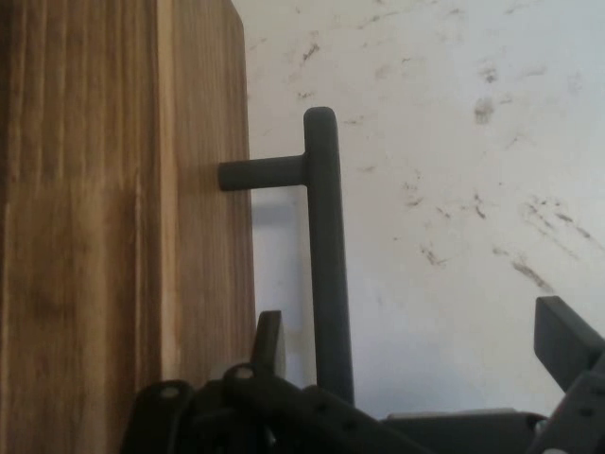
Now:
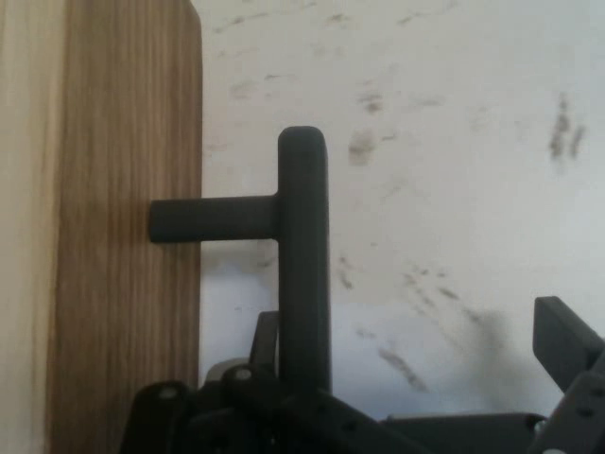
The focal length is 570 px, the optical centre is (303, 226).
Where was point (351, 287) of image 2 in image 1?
[485, 217]
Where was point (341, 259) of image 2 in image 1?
[475, 196]
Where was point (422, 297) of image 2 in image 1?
[543, 221]
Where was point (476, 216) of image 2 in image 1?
[581, 156]
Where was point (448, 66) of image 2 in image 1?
[548, 43]
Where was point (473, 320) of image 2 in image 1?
[585, 237]
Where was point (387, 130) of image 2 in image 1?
[503, 96]
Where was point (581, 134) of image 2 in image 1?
out of view
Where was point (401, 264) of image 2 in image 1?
[524, 197]
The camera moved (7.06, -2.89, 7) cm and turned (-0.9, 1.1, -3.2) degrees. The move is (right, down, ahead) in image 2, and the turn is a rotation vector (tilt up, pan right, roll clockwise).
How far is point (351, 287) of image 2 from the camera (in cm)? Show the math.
Match in image 1: (485, 217)
Lens distortion: small
With the camera's turn undone = (485, 217) rotated by (0.9, -1.1, 3.2) degrees = (474, 218)
Parallax in x = 474 - 351 = 123 px
Pixels from centre = 474 - 303 = 171 px
Depth = (focal length * move right - pixels from centre * move ahead) / parallax = (570 * 7.06 - 171 * 7) / 123 = (4024.2 - 1197) / 123 = 2827.2 / 123 = 23.0 cm
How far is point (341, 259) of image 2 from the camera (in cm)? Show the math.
Match in image 1: (475, 196)
Lens distortion: small
With the camera's turn undone = (475, 196) rotated by (0.9, -1.1, 3.2) degrees = (465, 197)
Parallax in x = 465 - 341 = 124 px
Pixels from centre = 465 - 303 = 162 px
Depth = (focal length * move right - pixels from centre * move ahead) / parallax = (570 * 7.06 - 162 * 7) / 124 = (4024.2 - 1134) / 124 = 2890.2 / 124 = 23.3 cm
